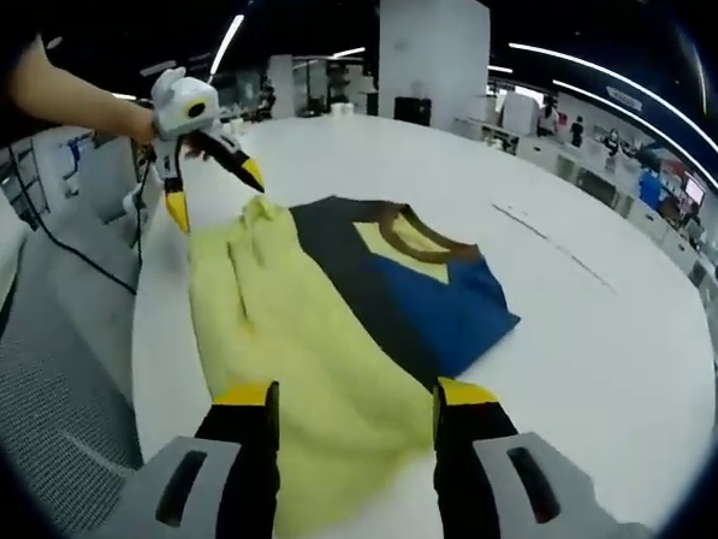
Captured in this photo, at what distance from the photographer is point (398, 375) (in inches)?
6.24

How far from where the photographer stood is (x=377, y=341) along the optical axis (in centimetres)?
18.7

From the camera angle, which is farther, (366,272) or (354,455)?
(366,272)

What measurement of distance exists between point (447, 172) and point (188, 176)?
68.9cm

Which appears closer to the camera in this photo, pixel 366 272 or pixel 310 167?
pixel 366 272

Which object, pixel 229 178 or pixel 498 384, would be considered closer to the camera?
pixel 498 384

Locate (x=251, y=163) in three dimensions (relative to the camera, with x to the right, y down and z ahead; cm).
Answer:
(-13.5, -13.5, 28.2)

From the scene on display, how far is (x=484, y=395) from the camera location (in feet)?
0.26

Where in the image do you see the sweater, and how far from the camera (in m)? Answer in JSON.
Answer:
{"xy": [337, 308], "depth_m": 0.213}

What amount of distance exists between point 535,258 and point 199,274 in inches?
16.92

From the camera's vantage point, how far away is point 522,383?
6.41 inches

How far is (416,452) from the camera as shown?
127 millimetres

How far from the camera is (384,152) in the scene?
64.8 centimetres

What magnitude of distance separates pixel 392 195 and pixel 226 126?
1.07 meters

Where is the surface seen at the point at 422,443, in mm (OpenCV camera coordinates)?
(40, 109, 130)

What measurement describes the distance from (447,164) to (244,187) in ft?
1.60

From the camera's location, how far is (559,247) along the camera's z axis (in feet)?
1.05

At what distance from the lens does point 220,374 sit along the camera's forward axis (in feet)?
0.54
